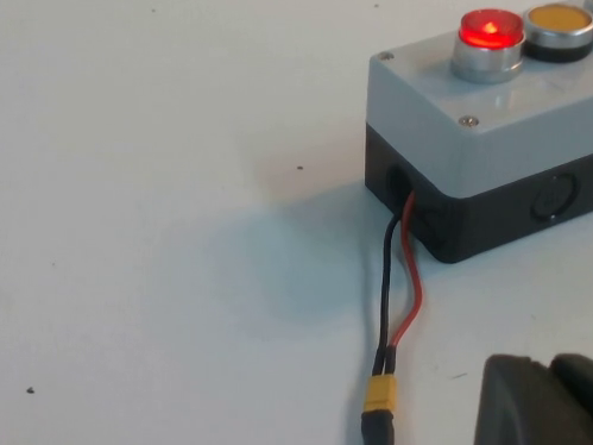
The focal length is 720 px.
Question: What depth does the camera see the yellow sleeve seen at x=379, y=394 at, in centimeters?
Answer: 25.3 cm

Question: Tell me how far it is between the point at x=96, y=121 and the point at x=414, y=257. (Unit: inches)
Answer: 8.2 in

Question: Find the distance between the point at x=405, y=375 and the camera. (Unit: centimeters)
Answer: 26.6 cm

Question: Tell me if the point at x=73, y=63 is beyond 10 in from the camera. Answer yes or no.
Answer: yes

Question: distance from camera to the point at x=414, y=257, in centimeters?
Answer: 31.4 cm

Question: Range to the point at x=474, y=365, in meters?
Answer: 0.267 m

